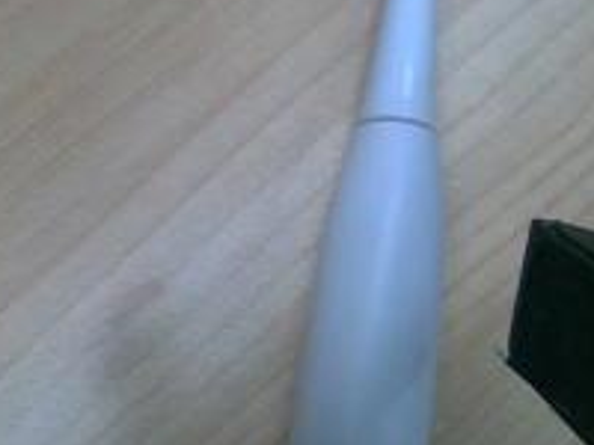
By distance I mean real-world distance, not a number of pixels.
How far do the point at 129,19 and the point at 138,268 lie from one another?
0.064m

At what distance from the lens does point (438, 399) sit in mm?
142

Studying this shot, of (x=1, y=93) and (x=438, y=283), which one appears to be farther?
(x=1, y=93)

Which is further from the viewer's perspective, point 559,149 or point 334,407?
point 559,149

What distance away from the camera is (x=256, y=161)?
0.152 m

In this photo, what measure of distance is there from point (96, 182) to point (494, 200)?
0.295 feet

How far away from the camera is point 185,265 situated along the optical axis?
0.146 m

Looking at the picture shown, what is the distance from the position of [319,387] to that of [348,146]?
0.163 ft

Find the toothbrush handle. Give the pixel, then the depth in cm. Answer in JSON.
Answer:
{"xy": [372, 304], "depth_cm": 12.5}

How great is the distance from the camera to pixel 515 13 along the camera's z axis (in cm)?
16.1

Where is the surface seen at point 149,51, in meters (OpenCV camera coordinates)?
(-0.037, -0.043, 0.157)

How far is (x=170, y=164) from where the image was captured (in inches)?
5.94

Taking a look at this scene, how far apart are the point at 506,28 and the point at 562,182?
0.038 m

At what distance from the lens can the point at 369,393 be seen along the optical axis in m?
0.121

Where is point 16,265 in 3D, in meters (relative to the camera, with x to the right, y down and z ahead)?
(-0.067, 0.010, 0.144)

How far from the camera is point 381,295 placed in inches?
4.93

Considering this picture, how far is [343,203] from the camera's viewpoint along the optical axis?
0.435ft
